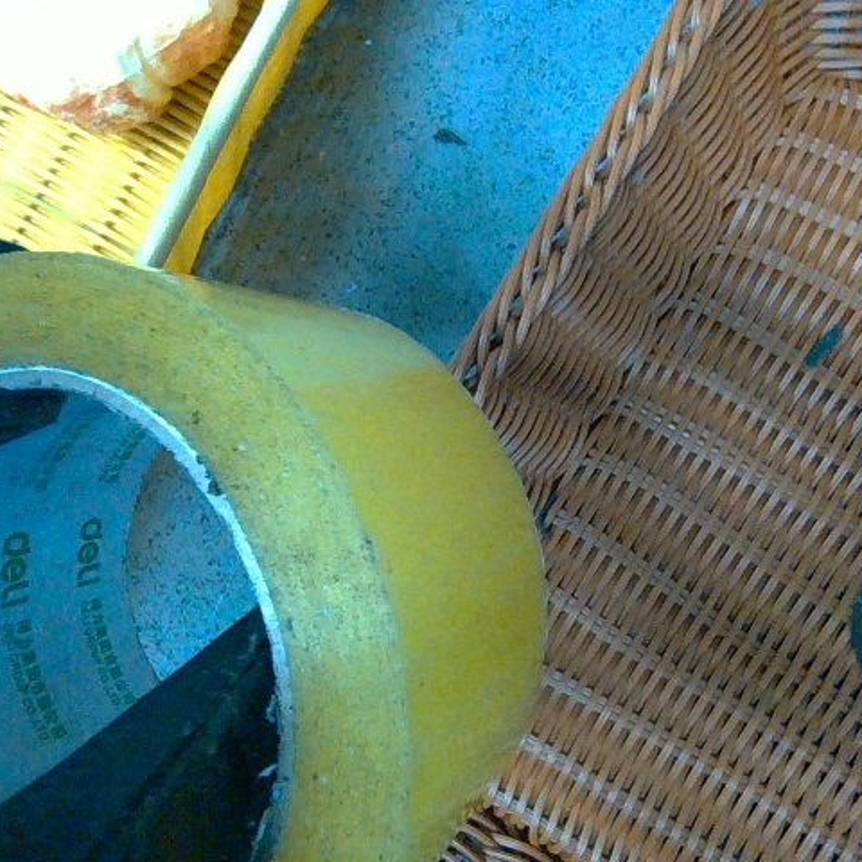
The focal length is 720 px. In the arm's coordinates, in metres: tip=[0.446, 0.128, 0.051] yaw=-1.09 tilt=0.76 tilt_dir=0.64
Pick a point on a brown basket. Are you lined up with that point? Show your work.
Brown basket: at (771, 358)
Where the gripper would land if lowered vertically: (591, 603)
Gap right in the picture ≈ 0.060 m
Gap up in the picture ≈ 0.079 m
Picture right, in the arm's axes = (cos(yaw), sin(yaw)) = (cos(-1.09), sin(-1.09)) = (0.462, -0.887)
Picture up, in the arm's axes = (-sin(yaw), cos(yaw)) = (0.887, 0.462)
Move = gap right × picture right + gap up × picture up = 0.060 × (0.462, -0.887) + 0.079 × (0.887, 0.462) = (0.098, -0.017) m
Goal = tip + move = (0.446, 0.128) + (0.098, -0.017) = (0.544, 0.111) m
Length of the move = √(0.098² + (-0.017)²) = 0.099 m
Lined up (within 0.02 m)? 0.099 ≥ 0.02, so no
